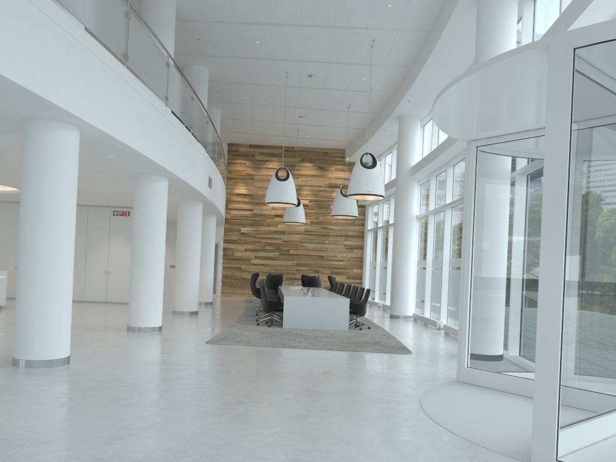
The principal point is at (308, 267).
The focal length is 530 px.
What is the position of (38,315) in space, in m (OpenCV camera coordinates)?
(-3.34, 0.59, 6.61)

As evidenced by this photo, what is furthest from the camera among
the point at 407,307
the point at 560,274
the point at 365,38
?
the point at 407,307

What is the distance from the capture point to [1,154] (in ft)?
30.0

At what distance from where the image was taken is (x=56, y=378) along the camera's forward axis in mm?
6125

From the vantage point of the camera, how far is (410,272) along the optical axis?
16080 mm

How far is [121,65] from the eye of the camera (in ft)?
25.0

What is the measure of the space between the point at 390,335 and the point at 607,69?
8.33m

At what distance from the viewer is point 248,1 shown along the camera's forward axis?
10731 millimetres

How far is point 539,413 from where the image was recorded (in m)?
3.92

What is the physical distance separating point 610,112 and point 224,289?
20.5m

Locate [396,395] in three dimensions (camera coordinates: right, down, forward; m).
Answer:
(0.99, 1.44, 6.01)

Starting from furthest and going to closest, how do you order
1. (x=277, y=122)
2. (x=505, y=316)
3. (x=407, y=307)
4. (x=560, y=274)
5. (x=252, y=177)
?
1. (x=252, y=177)
2. (x=277, y=122)
3. (x=407, y=307)
4. (x=505, y=316)
5. (x=560, y=274)

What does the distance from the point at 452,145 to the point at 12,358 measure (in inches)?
375

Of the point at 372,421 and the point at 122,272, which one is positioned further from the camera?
the point at 122,272

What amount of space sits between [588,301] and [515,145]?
3266 millimetres

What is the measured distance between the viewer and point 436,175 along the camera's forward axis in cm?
1524

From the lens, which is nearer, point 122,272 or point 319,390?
point 319,390

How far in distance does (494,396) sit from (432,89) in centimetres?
985

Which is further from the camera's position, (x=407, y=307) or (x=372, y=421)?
(x=407, y=307)

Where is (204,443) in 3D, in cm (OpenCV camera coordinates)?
(-80, 135, 412)

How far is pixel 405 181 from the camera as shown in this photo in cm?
1605

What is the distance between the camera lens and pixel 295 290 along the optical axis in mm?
15185

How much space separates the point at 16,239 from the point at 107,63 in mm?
11870
